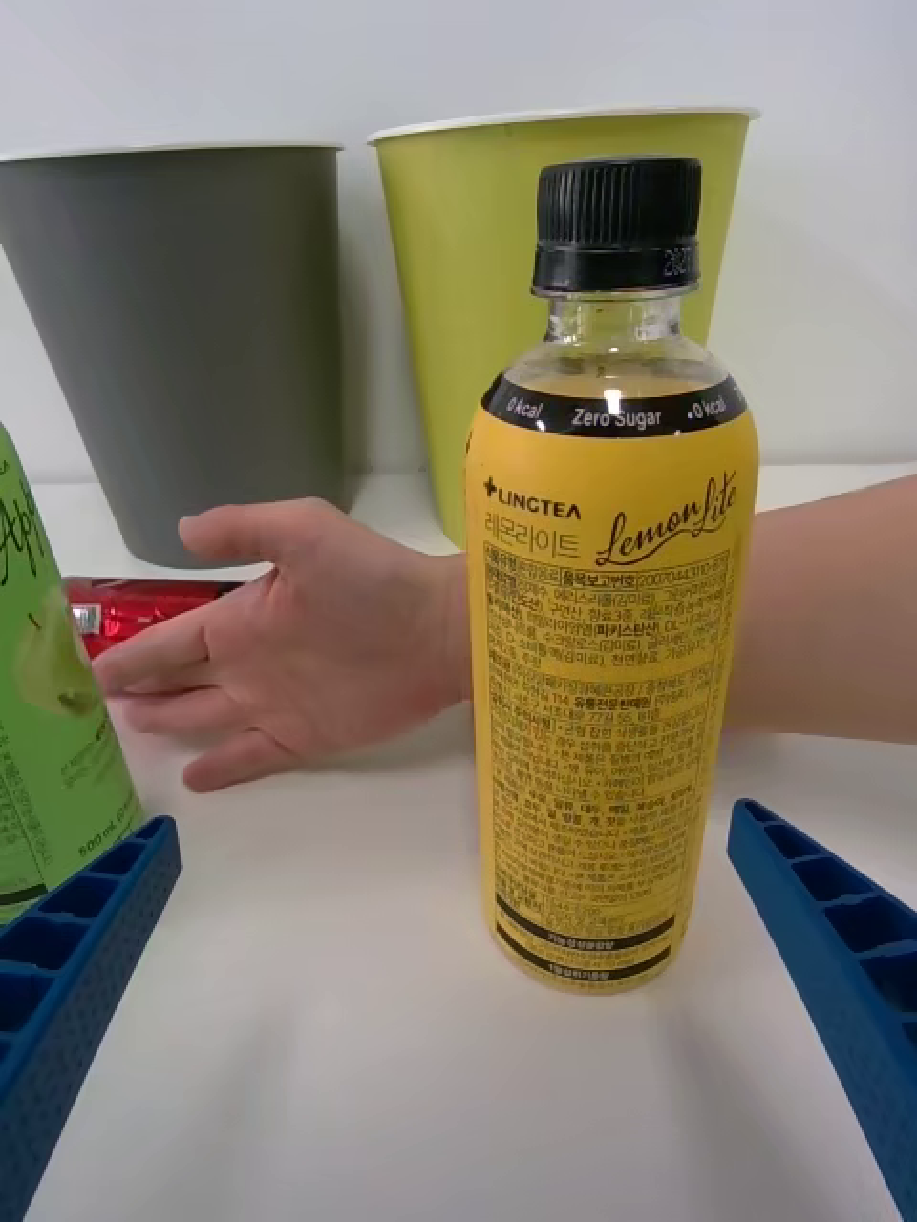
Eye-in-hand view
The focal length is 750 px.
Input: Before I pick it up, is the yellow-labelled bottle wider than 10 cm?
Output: No
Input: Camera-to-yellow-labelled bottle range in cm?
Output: 15.0 cm
